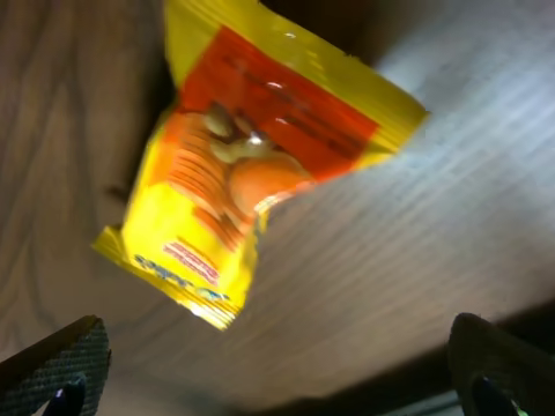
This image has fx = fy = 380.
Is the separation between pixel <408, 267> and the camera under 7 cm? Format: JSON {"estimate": false}
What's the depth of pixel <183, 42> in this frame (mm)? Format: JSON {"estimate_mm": 87}
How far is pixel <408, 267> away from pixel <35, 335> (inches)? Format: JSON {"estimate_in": 10.2}
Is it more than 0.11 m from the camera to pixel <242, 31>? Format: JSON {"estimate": false}
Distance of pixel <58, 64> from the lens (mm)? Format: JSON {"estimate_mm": 122}
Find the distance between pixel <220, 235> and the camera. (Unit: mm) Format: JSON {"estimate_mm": 112}
